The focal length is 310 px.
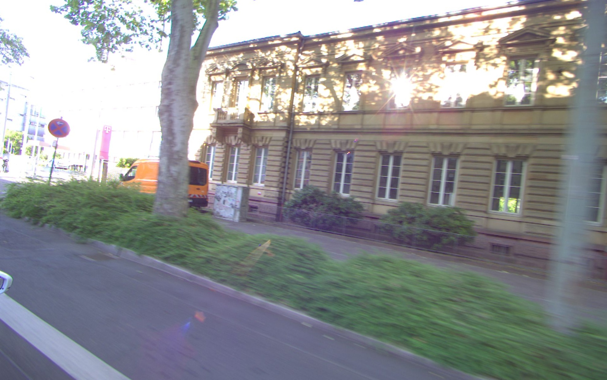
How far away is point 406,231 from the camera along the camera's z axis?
463 inches

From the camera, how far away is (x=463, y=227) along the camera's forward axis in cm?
1122

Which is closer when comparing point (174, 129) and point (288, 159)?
point (174, 129)

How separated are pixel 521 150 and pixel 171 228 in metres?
13.4

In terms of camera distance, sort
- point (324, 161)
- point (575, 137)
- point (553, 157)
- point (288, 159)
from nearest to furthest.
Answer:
point (575, 137), point (553, 157), point (324, 161), point (288, 159)

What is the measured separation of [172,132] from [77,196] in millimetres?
3503

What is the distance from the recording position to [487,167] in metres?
13.2

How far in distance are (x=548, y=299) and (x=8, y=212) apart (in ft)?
46.2

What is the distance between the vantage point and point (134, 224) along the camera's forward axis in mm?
6428

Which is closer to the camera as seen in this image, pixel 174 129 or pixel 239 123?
pixel 174 129

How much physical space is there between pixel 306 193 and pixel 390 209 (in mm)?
3660

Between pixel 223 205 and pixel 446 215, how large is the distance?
31.6ft

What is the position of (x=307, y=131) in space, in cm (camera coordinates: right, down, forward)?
(15, -363, 1755)

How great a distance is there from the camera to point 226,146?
20.2 m

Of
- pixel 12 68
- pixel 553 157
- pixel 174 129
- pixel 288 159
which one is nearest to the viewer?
pixel 174 129

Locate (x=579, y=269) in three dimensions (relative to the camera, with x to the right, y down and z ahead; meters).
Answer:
(2.85, 0.71, 3.24)

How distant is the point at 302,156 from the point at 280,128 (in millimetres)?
2791

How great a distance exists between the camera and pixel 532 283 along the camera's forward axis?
27.8 feet

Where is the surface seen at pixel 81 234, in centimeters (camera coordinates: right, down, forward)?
(-514, 79, 716)

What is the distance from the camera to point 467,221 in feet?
36.4

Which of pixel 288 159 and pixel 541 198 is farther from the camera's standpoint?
pixel 288 159

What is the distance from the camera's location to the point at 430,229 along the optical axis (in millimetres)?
11284

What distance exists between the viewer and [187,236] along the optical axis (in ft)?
19.6
